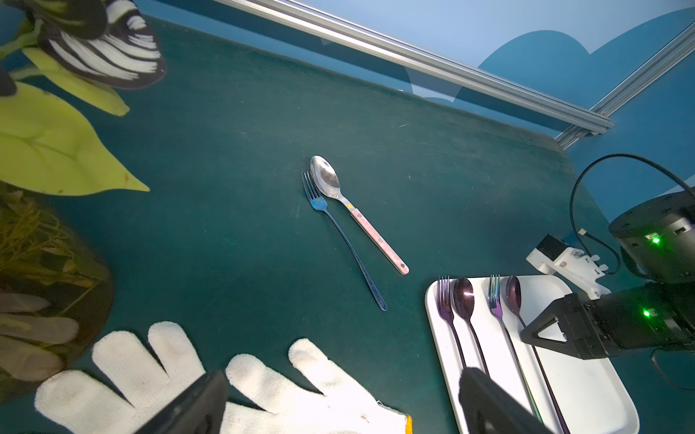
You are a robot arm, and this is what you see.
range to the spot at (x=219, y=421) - 8.8 cm.
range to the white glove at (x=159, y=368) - 21.4 cm.
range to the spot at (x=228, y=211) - 30.4 cm.
